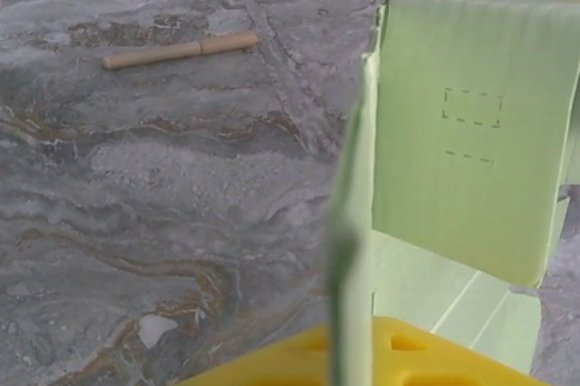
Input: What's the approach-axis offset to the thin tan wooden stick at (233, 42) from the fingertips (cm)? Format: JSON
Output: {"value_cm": 39.6}
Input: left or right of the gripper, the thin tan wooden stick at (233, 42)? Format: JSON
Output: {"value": "left"}
